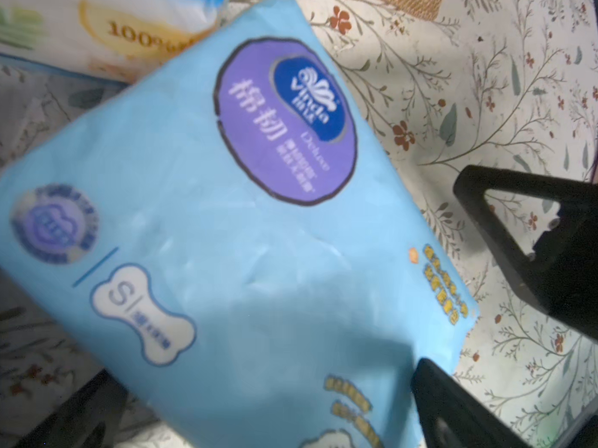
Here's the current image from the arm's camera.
the point at (239, 252) vs the point at (356, 132), which is further away
The point at (356, 132) sits farther back.
what depth is the point at (73, 413) at
(in cm) Roughly is fine.
I'd estimate 7 centimetres.
So which is further, the point at (83, 365) or the point at (36, 445)?
The point at (83, 365) lies farther out.
From the camera, how far is the point at (315, 121) in cm? Roughly is fine.
The depth is 8 centimetres.
What's the camera's distance to the point at (162, 177) in cm? Roughly is fine.
Estimated at 6 centimetres.
